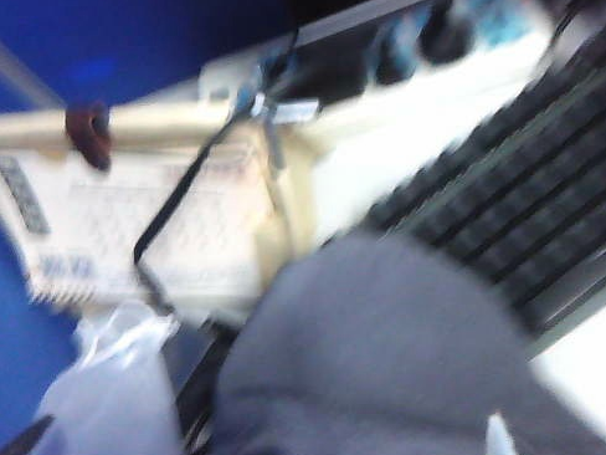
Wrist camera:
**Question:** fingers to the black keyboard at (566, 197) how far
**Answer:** 29.7 centimeters

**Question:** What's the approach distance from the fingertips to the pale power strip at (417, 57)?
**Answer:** 35.8 centimeters

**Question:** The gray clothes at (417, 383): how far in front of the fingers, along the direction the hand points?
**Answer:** 11.9 centimeters

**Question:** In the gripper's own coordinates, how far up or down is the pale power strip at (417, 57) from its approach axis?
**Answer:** 3.5 centimeters down

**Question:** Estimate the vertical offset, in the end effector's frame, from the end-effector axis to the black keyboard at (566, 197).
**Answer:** 8.8 centimeters down

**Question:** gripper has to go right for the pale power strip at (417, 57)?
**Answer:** yes

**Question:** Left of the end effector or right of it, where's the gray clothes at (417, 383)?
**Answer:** right

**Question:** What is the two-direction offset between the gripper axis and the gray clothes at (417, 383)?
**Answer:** 4.9 centimeters right, 11.9 centimeters down

